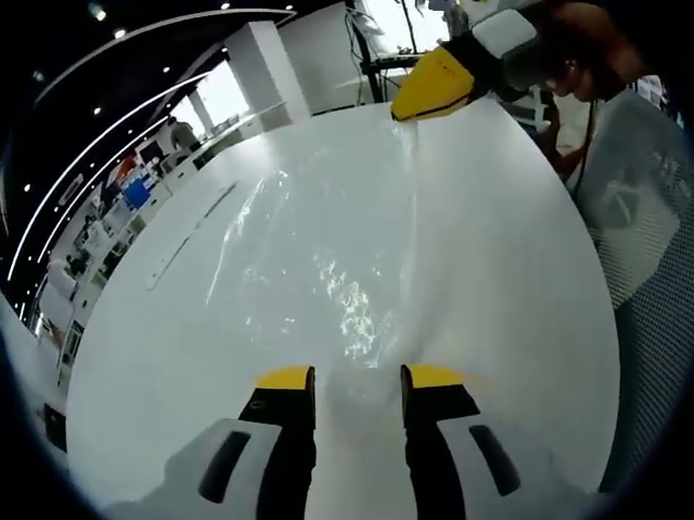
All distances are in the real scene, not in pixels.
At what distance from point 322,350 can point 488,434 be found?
0.118m

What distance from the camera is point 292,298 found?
0.603ft

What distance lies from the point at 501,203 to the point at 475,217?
38mm

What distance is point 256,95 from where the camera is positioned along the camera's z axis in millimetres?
3194

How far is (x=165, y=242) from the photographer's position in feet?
1.281

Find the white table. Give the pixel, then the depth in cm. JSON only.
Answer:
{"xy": [510, 249], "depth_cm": 15.1}

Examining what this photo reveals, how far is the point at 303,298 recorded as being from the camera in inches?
7.11

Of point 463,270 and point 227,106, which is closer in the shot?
point 463,270

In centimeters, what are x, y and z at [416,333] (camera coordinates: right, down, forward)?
(4.0, 4.5, 13.6)

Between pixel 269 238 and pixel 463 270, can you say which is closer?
pixel 463 270

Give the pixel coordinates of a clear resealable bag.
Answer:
(324, 260)

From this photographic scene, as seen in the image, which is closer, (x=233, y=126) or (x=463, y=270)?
(x=463, y=270)

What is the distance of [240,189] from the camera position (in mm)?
402

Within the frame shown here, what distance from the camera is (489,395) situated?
96mm

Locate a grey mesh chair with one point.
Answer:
(640, 217)

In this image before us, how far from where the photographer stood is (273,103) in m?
3.274

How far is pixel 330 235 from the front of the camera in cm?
22.2

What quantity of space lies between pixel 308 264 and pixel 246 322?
0.251 feet

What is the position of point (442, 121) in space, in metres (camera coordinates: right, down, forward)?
(0.171, -0.267, 0.359)

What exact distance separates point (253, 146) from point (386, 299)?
75.6cm
